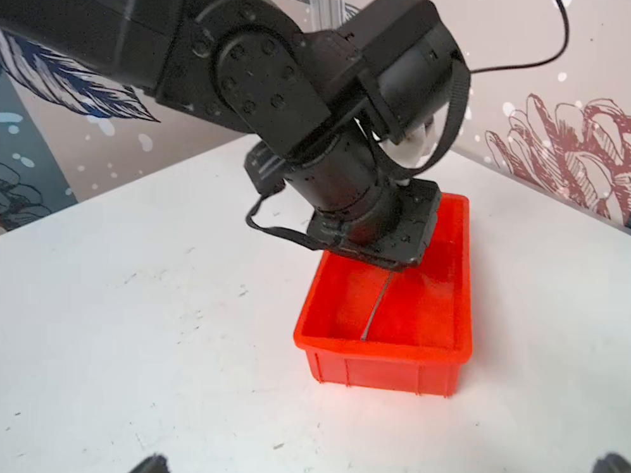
what is distance of the point at (x=96, y=293) to the camera
(A) 1.00 m (B) 0.48 m (C) 2.08 m
=> B
Could you estimate how far the point at (x=94, y=233) is from the camera?
(A) 1.12 m (B) 0.55 m
=> B
Looking at this photo, would you say the point at (x=405, y=132) is nearer to the camera than the point at (x=352, y=294)?
(A) Yes (B) No
=> A
From the camera's point of view, is the point at (x=222, y=265) more than 0.27 m away?
(A) No (B) Yes
=> B
Which is the closer of the two, the point at (x=121, y=428) or the point at (x=166, y=125)?
(A) the point at (x=166, y=125) (B) the point at (x=121, y=428)
=> B
Calculate the distance from the point at (x=405, y=132) to the point at (x=121, y=428).
(A) 0.17 m (B) 0.30 m
=> B
Measure the straight-line distance from the point at (x=352, y=294) to the point at (x=222, y=265).
(A) 0.28 m (B) 0.15 m
=> B
